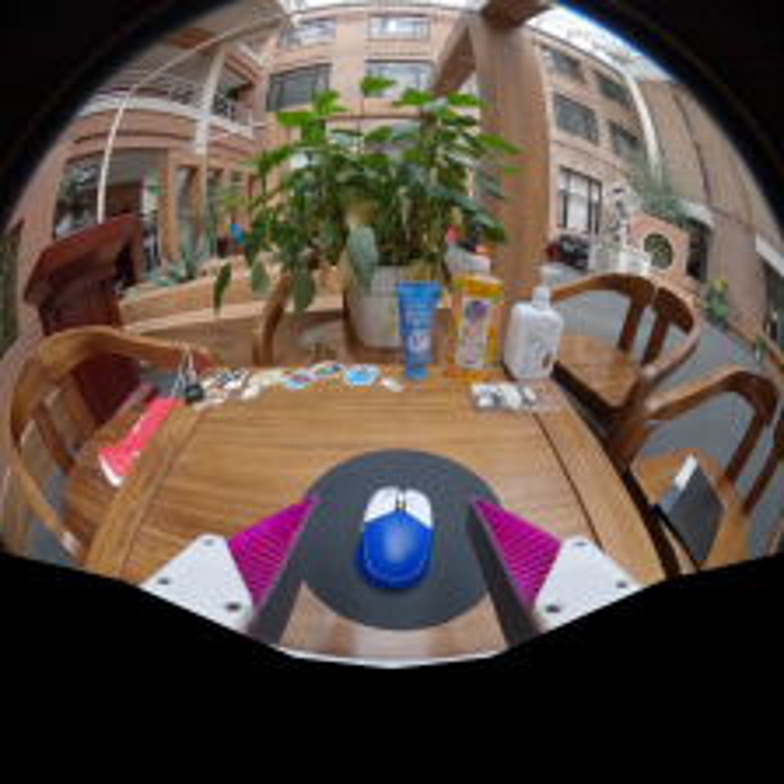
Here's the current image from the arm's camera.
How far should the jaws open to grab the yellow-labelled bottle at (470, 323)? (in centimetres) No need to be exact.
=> About 7 cm across.
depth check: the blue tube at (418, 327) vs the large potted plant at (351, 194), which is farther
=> The large potted plant, by depth.
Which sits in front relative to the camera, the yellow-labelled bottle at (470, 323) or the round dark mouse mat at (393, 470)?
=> The round dark mouse mat is closer to the camera.
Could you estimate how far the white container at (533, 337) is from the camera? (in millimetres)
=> It's 461 mm away.
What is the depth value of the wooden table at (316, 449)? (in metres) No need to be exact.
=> Approximately 0.37 m.
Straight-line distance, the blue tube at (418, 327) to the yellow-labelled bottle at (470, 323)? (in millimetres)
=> They're about 81 mm apart.
